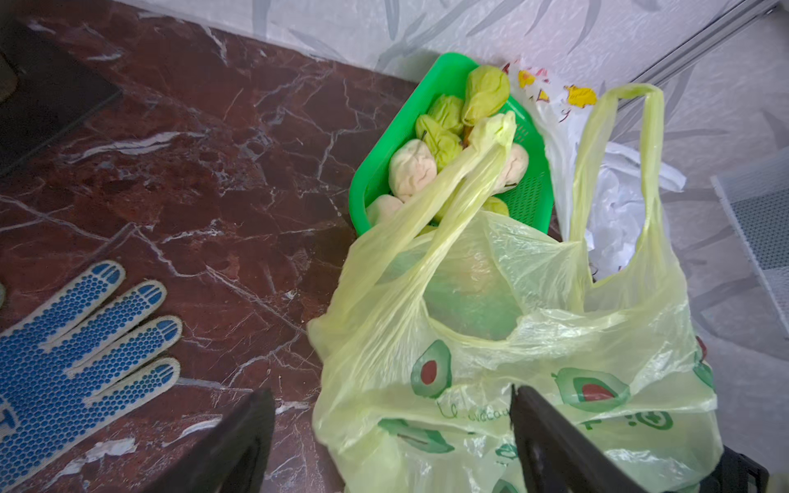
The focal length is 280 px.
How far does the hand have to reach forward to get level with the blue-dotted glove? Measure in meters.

0.099m

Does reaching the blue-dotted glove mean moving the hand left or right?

left

